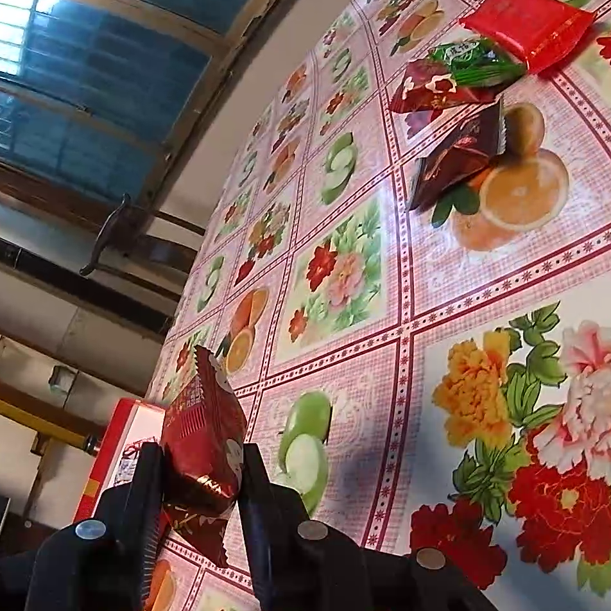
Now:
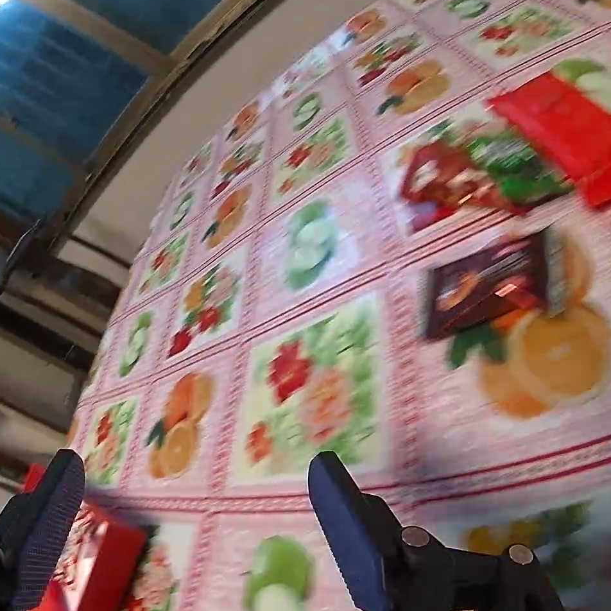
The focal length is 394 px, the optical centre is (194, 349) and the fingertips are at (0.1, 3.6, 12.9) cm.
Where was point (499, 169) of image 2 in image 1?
[458, 64]
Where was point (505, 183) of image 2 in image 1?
[461, 73]
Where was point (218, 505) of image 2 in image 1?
[264, 384]
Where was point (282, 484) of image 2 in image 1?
[311, 352]
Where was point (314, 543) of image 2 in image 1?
[334, 388]
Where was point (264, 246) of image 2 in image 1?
[307, 179]
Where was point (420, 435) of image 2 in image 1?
[413, 282]
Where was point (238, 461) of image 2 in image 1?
[280, 345]
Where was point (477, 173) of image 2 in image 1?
[450, 75]
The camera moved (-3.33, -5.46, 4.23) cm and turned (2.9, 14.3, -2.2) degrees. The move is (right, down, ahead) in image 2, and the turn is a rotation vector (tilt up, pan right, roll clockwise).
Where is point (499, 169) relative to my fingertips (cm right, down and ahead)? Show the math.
Match in image 1: (458, 64)
Lens distortion: too large to triangulate
Estimated depth ≈ 13.6 cm
Right of the camera ≈ 15.2 cm
Down from the camera ≈ -8.9 cm
From the fingertips = (right, down, depth) − fingertips = (15.2, -8.9, 13.6) − (0.1, 3.6, 12.9) = (15.1, -12.5, 0.7) cm
Between the fingers? no
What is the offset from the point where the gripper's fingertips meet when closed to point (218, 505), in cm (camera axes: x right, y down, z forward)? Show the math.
Match in image 1: (264, 384)
Lens distortion: too large to triangulate
Estimated depth ≈ 21.7 cm
Right of the camera ≈ 1.4 cm
Down from the camera ≈ 9.1 cm
From the fingertips = (right, down, depth) − fingertips = (1.4, 9.1, 21.7) − (0.1, 3.6, 12.9) = (1.3, 5.5, 8.8) cm
Between the fingers? no
